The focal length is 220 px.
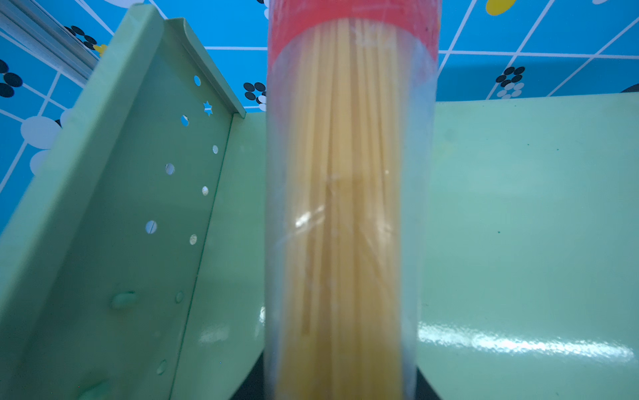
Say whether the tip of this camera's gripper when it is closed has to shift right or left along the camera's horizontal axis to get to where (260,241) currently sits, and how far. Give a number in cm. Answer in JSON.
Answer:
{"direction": "left", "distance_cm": 4.7}

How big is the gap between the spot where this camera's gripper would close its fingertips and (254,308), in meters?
0.059

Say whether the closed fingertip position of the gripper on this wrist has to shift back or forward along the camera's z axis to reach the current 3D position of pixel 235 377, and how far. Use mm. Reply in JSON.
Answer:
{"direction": "forward", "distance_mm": 24}

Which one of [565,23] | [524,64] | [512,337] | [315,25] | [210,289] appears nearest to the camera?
[315,25]

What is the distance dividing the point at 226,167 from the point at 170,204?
0.051 metres

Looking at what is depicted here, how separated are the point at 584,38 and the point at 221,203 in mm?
493

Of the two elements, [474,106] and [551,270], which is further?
[474,106]

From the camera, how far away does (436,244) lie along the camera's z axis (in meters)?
0.132

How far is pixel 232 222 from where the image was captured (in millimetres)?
151

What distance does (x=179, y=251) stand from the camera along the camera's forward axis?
12.7 centimetres

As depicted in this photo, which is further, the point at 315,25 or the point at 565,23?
the point at 565,23

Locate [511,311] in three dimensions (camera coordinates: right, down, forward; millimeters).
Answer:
(92, 61, 116)

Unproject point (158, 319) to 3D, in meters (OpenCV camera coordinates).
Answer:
(-0.088, 0.063, 0.113)

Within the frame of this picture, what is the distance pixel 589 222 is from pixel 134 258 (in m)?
0.240

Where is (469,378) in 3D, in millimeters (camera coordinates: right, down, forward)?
(65, 87, 107)

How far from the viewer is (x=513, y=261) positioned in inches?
4.91

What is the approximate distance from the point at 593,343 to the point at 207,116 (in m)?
0.248

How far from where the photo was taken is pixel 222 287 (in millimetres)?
135

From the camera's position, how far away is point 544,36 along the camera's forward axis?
0.309 metres

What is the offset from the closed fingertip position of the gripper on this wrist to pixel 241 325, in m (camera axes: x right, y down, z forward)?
(-0.051, 0.023, 0.033)

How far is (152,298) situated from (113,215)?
44mm

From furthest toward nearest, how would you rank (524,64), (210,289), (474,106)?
(524,64) > (474,106) > (210,289)

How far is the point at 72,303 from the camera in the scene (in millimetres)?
79

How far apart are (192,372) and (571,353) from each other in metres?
0.191

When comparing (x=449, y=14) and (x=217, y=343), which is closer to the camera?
(x=217, y=343)

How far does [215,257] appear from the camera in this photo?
0.468 feet

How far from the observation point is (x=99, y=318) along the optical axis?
87 millimetres
